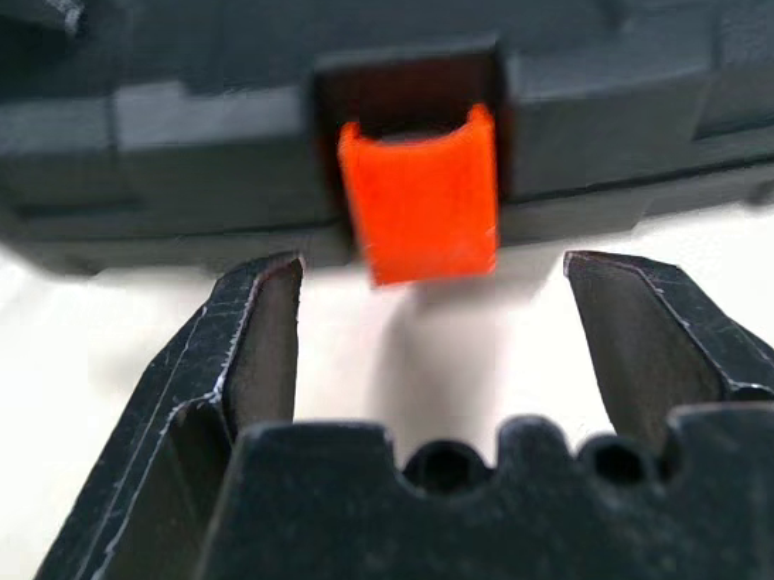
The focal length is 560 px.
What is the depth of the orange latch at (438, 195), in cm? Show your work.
True span ≈ 2.7 cm
Opposite edges: (352, 208), (496, 187)
Span in pixels = √((496 - 352)² + (208 - 187)²) = 146 px
Depth = focal length · true span / span in pixels = 560 · 2.7 / 146 = 10.4 cm
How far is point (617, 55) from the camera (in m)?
0.102
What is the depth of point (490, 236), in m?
0.110
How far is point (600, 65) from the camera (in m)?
0.102
